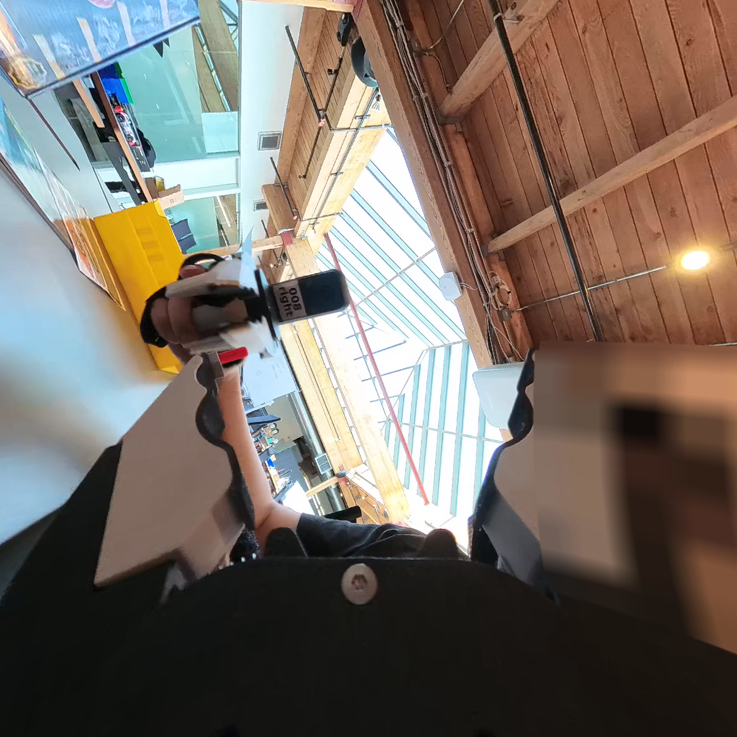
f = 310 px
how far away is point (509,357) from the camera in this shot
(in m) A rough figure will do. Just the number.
2.9

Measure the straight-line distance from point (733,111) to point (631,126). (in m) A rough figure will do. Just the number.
0.6

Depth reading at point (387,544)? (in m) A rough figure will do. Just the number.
0.4

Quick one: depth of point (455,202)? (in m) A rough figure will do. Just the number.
2.8

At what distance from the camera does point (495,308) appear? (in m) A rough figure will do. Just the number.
2.9

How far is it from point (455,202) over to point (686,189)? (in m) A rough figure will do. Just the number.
1.5

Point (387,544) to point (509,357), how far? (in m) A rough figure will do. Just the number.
2.8

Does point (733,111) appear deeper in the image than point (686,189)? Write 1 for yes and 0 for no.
0

